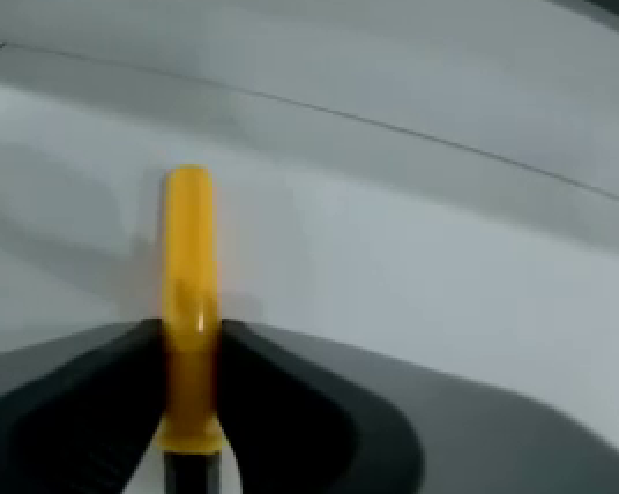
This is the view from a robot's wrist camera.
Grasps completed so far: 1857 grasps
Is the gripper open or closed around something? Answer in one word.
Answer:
Closed
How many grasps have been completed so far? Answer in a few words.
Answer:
1857 grasps
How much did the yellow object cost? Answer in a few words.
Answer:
Can't tell from the photo.
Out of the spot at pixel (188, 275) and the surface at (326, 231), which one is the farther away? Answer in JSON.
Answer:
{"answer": "surface at (326, 231)"}
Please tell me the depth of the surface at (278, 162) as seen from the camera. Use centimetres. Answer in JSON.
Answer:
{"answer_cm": 15.1}
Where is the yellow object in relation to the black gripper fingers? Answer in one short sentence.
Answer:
The yellow object is between the two black gripper fingers.
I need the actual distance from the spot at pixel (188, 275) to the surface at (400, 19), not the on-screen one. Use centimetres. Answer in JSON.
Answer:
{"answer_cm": 11.6}
